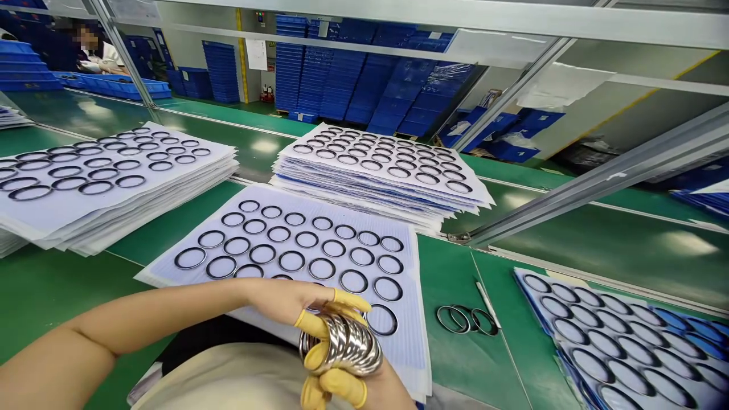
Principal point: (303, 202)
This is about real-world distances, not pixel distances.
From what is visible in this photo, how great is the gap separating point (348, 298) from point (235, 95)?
5.48 m

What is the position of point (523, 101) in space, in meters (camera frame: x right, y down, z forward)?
(0.812, -0.493, 0.664)

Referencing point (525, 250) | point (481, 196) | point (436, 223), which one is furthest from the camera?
point (525, 250)

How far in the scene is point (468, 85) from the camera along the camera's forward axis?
10.126ft

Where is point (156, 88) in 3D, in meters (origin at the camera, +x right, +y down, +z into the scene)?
(-1.143, -1.160, 1.386)

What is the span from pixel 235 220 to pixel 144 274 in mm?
206

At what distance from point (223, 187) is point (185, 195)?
0.471 feet

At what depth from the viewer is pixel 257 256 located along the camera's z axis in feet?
1.23

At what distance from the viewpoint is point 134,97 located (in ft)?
4.28

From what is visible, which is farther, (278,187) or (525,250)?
(525,250)

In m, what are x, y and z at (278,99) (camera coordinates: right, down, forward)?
(-0.493, -2.538, 3.387)

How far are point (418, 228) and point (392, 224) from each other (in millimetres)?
101

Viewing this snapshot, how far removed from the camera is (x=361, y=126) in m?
3.70

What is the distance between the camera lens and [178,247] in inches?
14.80

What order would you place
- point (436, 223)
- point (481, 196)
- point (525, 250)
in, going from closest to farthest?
1. point (481, 196)
2. point (436, 223)
3. point (525, 250)

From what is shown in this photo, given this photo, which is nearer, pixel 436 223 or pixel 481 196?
pixel 481 196

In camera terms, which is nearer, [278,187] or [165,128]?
[278,187]

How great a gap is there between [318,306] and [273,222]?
270mm

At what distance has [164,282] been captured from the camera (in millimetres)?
322

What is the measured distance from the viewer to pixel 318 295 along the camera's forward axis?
203mm

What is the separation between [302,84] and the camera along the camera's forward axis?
11.430 feet

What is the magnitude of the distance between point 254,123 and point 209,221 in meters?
1.24

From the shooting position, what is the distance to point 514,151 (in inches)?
125.65
